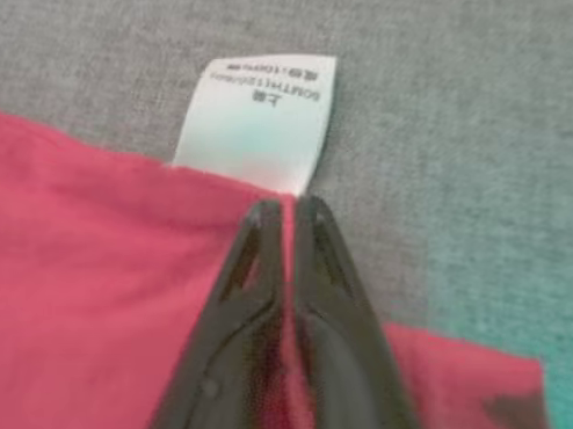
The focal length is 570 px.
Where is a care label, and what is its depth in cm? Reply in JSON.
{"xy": [259, 121], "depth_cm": 11.1}
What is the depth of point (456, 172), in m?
0.106
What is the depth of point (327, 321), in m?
0.076
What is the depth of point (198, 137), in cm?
11.1
